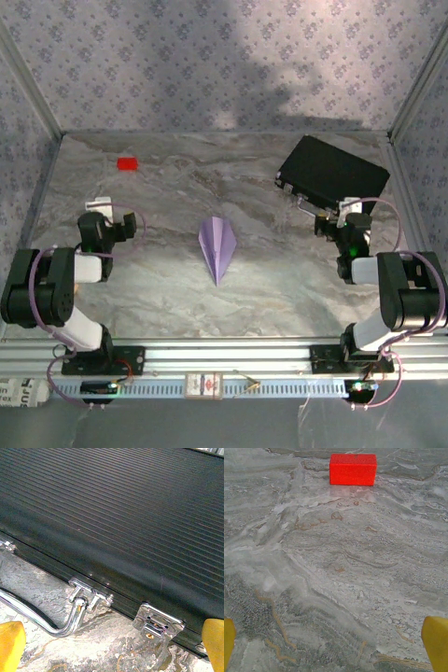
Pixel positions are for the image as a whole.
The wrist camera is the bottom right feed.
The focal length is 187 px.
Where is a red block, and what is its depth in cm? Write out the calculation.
Pixel: (352, 469)
Endpoints: (329, 469), (376, 470)
Size in the image = √((376 − 329)² + (470 − 469)²) = 47 px
Actual size ≈ 6.1 cm
Distance from the camera = focal length × actual size / size in the image = 187 × 6.1 / 47 = 24.3 cm
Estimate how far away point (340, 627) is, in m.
0.145
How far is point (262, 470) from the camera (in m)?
0.295
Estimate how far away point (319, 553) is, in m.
0.190
